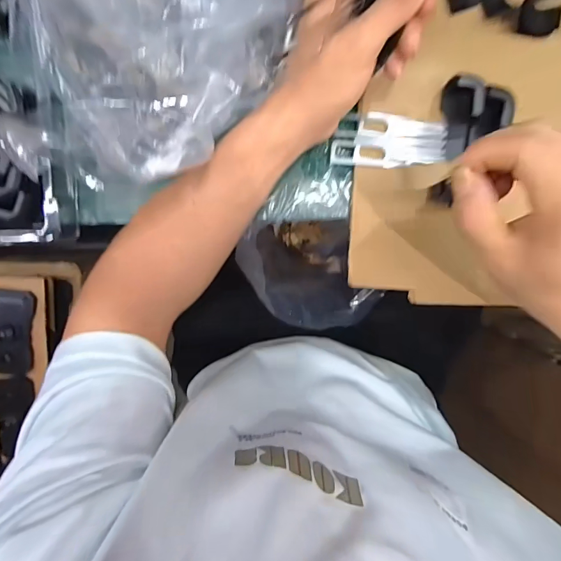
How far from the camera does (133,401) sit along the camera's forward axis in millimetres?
247

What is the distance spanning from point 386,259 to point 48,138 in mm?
282

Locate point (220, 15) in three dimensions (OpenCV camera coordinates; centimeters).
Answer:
(-3.8, -16.9, 21.6)

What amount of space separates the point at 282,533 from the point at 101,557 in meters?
0.101

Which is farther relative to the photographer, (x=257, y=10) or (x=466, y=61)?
(x=466, y=61)

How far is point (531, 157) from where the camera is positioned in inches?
7.60

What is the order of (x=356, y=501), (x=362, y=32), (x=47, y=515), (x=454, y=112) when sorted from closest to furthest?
(x=47, y=515) → (x=362, y=32) → (x=356, y=501) → (x=454, y=112)

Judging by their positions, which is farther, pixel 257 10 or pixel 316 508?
pixel 316 508

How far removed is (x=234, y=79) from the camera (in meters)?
0.221

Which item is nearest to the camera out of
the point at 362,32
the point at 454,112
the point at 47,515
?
the point at 47,515

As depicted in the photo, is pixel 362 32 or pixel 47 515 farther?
pixel 362 32

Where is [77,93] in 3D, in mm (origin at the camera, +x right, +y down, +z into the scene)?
(-119, -110, 197)

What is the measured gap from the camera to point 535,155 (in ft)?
0.632

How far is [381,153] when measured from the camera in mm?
323

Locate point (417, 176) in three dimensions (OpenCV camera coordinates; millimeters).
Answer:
(92, -72, 248)

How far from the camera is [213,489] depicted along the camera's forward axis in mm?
232

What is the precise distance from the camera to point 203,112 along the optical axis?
0.217 m

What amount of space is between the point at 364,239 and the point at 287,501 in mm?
215

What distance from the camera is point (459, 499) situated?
0.293 m

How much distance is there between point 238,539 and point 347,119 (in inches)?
12.84

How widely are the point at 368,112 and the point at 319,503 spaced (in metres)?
0.310

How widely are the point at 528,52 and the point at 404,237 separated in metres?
0.188

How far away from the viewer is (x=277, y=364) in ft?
1.336
